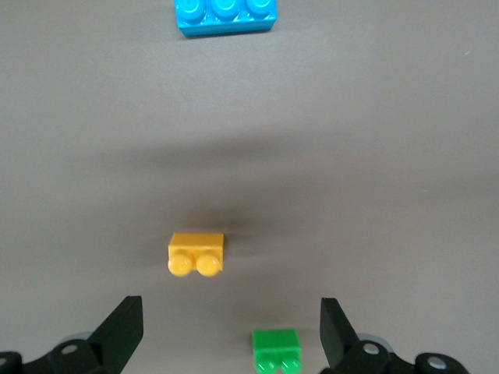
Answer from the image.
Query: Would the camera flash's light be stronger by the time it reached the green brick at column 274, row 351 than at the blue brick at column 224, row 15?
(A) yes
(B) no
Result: B
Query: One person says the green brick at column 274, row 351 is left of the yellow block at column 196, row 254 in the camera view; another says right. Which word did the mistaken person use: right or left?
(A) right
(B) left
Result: B
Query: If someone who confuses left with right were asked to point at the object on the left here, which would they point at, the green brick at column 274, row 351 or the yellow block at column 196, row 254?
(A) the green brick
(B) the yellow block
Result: A
